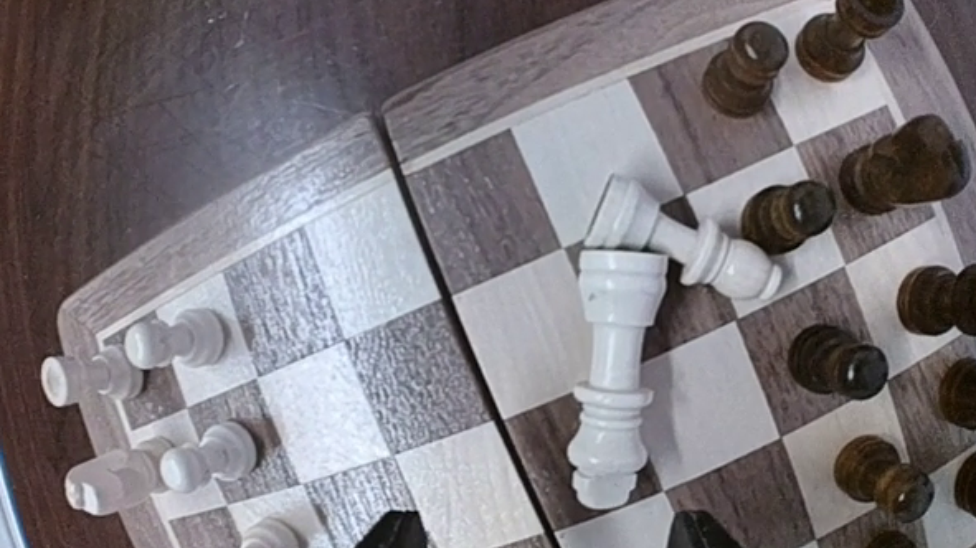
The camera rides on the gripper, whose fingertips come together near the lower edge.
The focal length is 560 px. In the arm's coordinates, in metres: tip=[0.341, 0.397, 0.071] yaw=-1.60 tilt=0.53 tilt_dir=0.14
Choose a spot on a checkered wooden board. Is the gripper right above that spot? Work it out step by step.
Checkered wooden board: at (496, 83)
Where the gripper would land: (558, 492)
Error right in the picture ≈ -0.013 m
Error up in the picture ≈ 0.097 m
Picture right, in the arm's axes = (cos(yaw), sin(yaw)) = (cos(-1.60), sin(-1.60)) = (-0.029, -1.000)
Picture up, in the arm's axes = (-sin(yaw), cos(yaw)) = (1.000, -0.029)
Move = error right × picture right + error up × picture up = -0.013 × (-0.029, -1.000) + 0.097 × (1.000, -0.029) = (0.097, 0.010) m
Target = tip + move = (0.341, 0.397) + (0.097, 0.010) = (0.438, 0.407) m
Length of the move = √(0.097² + 0.010²) = 0.098 m
Lined up (within 0.02 m)? 0.098 ≥ 0.02, so no
